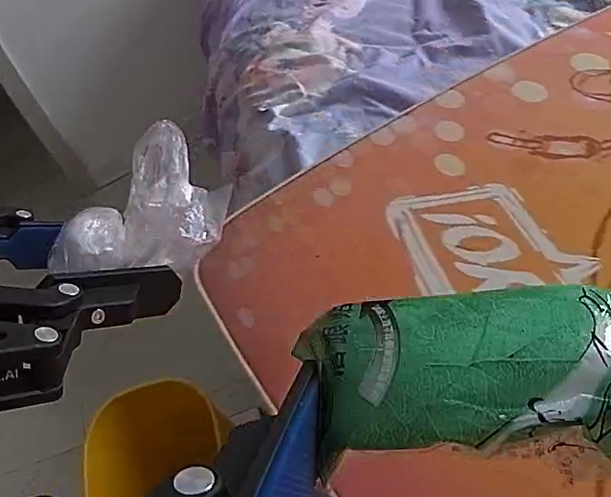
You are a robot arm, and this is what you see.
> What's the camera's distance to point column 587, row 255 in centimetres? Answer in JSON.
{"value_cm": 20.4}
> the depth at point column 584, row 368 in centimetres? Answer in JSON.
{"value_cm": 9.6}
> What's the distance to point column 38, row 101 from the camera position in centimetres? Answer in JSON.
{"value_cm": 139.6}
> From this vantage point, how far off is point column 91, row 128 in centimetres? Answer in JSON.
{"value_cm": 150.1}
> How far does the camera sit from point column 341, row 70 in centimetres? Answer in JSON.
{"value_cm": 73.0}
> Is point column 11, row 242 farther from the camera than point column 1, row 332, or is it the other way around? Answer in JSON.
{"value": "point column 11, row 242"}
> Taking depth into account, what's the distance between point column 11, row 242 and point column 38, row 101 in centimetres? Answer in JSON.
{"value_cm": 140.7}
